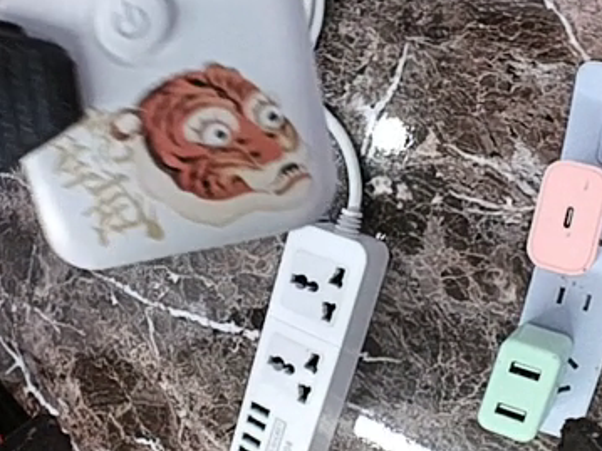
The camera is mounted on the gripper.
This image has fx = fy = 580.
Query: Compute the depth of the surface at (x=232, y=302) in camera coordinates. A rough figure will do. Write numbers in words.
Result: Fifteen inches.
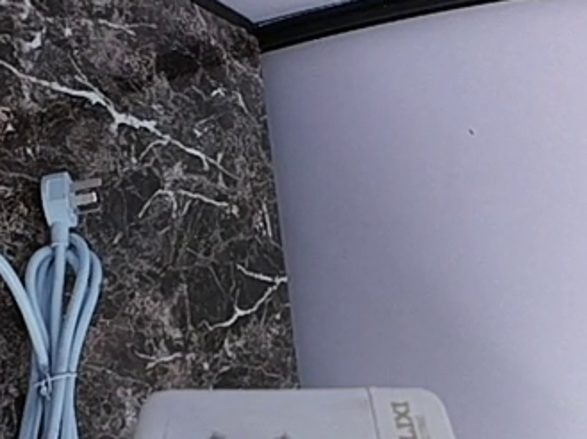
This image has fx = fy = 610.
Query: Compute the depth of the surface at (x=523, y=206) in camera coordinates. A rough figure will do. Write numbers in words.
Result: Twenty-seven inches.
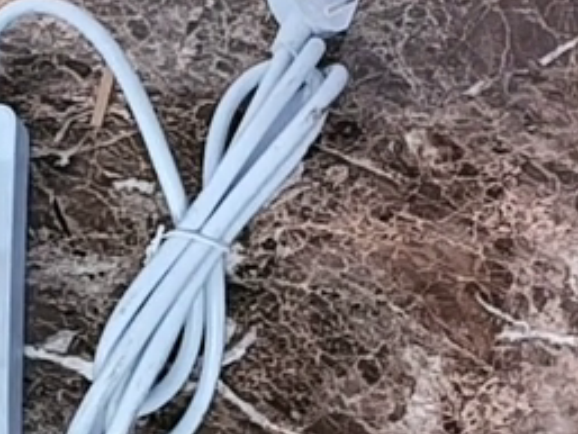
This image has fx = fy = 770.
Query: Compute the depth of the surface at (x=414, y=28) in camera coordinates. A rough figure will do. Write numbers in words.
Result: Thirteen inches.
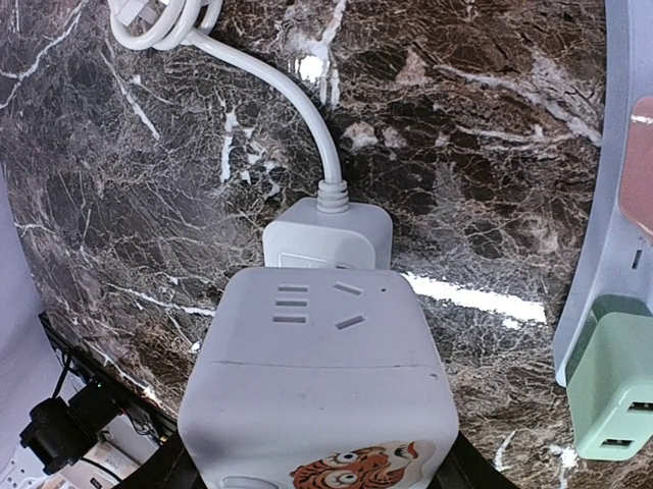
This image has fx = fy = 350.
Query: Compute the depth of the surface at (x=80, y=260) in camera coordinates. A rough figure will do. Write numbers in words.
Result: Twelve inches.
